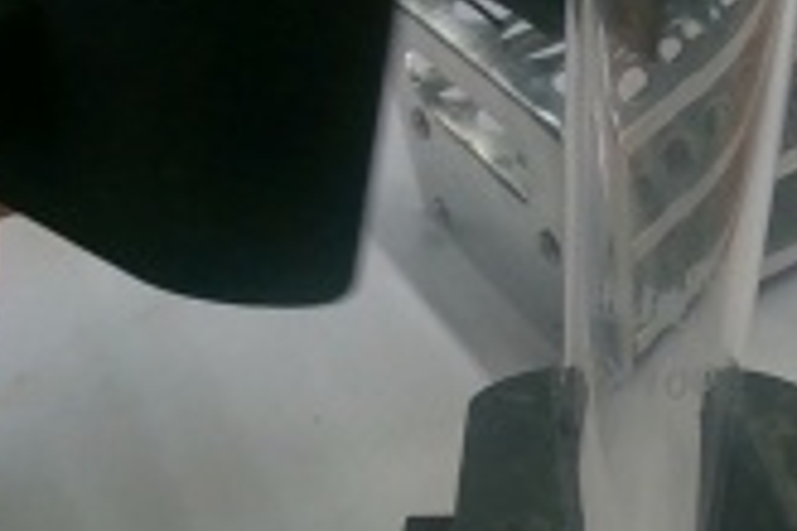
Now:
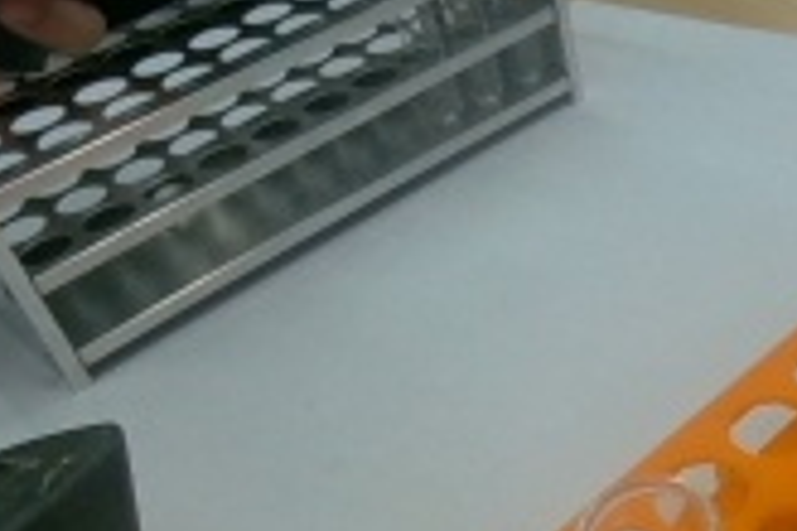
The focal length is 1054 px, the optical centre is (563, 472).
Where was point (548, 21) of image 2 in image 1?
out of view
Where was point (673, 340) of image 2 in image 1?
out of view
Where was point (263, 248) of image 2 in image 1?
out of view
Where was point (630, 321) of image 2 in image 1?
out of view
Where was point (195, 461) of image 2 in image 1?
out of view
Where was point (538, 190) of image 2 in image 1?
out of view
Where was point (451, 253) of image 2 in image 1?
out of view
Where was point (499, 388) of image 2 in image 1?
out of view
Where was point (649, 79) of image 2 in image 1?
out of view
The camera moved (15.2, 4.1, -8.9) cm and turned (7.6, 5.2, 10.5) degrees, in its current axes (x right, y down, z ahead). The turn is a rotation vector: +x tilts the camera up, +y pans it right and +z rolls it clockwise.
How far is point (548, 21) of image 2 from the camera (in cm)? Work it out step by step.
Same point in image 1: out of view, so can't triangulate
Estimated depth ≈ 42.9 cm
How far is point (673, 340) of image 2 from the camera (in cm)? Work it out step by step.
Same point in image 1: out of view, so can't triangulate
Estimated depth ≈ 32.1 cm
